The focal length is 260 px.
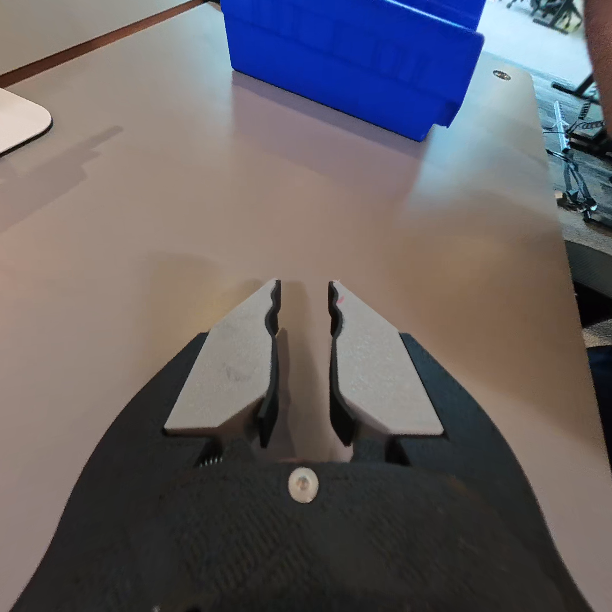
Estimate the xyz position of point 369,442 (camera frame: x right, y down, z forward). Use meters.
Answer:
(0.015, 0.032, 0.060)

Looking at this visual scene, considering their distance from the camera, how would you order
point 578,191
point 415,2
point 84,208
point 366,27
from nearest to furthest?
1. point 84,208
2. point 366,27
3. point 415,2
4. point 578,191

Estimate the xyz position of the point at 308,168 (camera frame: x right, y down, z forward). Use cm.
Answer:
(0.3, -14.3, 26.7)

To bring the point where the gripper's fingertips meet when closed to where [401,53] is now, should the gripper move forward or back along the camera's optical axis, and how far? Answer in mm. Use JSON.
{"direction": "forward", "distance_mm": 106}

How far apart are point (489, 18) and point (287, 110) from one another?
545.4 centimetres

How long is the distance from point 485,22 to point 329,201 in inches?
209.07

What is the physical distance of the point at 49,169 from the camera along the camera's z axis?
0.212m

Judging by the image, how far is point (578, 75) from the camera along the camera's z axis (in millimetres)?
2973

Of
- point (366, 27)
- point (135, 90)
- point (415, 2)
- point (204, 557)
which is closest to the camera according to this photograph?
point (204, 557)

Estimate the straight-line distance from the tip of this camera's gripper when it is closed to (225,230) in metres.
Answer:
0.101

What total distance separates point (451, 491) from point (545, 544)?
0.016 metres

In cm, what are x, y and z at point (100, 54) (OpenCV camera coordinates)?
(-24.1, -29.6, 30.2)

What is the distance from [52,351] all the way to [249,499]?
17.2 centimetres

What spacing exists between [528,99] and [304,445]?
2.183ft

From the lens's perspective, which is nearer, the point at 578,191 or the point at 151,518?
the point at 151,518

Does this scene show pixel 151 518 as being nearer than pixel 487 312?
Yes

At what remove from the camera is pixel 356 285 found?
207mm

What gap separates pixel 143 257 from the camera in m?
0.189

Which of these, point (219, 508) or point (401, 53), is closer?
point (219, 508)

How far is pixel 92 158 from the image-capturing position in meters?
0.225

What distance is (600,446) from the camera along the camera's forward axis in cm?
17.6

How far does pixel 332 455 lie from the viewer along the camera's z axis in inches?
5.86

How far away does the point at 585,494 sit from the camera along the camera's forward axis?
16.0 centimetres

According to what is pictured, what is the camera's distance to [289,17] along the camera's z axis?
0.268 m

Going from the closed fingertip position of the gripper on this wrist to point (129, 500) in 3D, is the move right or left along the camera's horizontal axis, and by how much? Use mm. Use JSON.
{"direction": "left", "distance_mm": 34}

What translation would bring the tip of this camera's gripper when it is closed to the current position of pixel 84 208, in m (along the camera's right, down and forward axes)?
(-0.172, -0.062, 0.048)

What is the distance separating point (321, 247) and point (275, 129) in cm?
17.1
